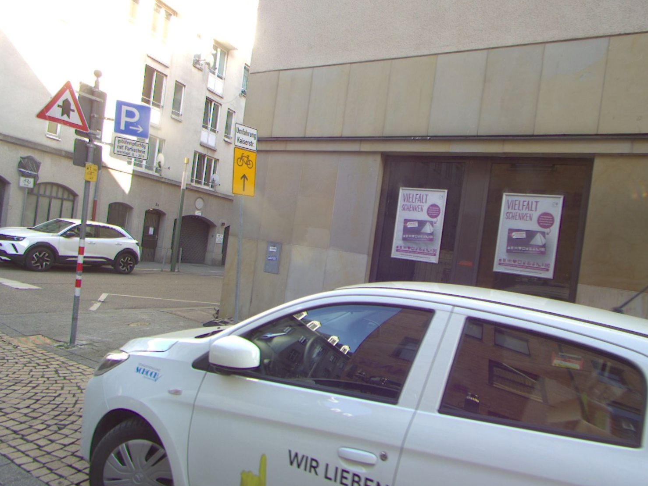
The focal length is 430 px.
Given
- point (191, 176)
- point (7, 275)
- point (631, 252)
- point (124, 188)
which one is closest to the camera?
point (631, 252)

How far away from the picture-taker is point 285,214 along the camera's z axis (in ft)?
20.7

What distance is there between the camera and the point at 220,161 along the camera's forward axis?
22.8m

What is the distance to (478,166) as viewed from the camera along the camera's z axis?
4.98 metres

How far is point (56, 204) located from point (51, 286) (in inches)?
301

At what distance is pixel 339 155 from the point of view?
5901 mm

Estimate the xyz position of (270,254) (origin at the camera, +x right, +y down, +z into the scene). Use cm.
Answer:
(-78, 16, 636)

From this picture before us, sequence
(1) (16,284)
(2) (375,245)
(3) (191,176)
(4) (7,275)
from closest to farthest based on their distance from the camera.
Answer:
(2) (375,245) < (1) (16,284) < (4) (7,275) < (3) (191,176)

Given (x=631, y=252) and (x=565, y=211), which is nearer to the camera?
(x=631, y=252)

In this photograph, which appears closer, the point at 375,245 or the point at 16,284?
the point at 375,245

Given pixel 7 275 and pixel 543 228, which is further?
pixel 7 275

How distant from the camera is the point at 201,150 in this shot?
21606 millimetres

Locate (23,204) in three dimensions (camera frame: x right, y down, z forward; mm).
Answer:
(-9907, -1208, 15085)

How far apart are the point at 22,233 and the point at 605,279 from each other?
1397cm

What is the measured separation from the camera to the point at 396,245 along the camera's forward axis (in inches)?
216

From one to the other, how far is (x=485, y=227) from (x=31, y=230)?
45.5 feet

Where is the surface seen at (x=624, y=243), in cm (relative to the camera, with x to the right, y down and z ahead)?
(294, 0, 405)

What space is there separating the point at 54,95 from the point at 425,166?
4.38 metres

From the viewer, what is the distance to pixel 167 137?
19.8m

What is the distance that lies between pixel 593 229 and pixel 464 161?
159 cm

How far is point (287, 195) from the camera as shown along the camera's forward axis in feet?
20.7

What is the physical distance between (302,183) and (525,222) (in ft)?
9.85

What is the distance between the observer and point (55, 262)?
42.7ft
